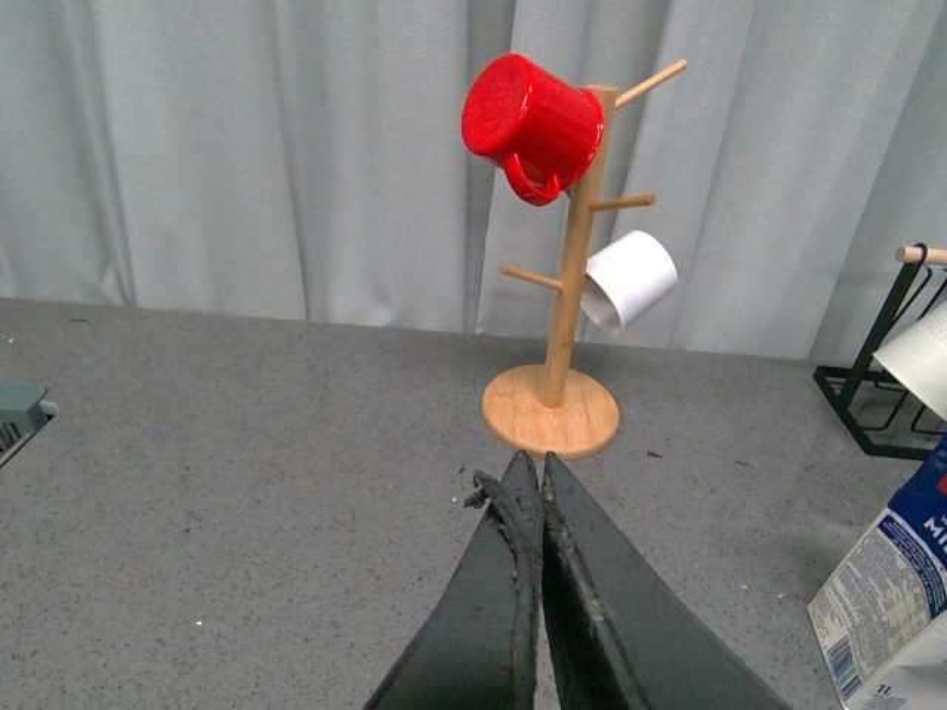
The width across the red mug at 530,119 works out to 9.4 centimeters.
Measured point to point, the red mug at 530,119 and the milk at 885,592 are 34.9 centimeters apart.
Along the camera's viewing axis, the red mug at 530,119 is 36.1 centimeters out.
